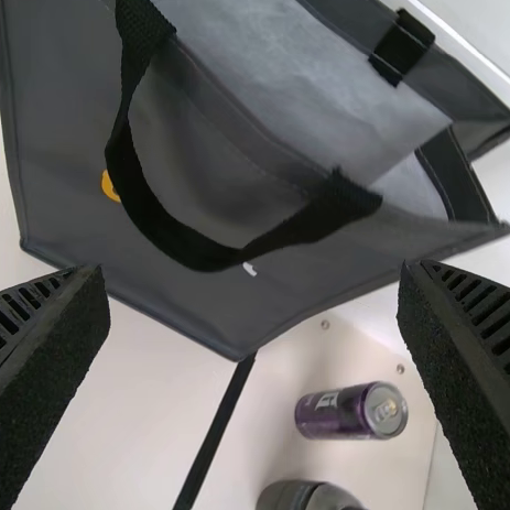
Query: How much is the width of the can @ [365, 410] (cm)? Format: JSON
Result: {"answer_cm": 5.2}
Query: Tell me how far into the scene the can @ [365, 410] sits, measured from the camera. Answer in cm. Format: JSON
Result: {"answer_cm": 43.1}
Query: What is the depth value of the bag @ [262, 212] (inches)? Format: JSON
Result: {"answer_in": 9.7}
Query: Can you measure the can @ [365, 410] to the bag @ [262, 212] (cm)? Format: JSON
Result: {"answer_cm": 27.7}
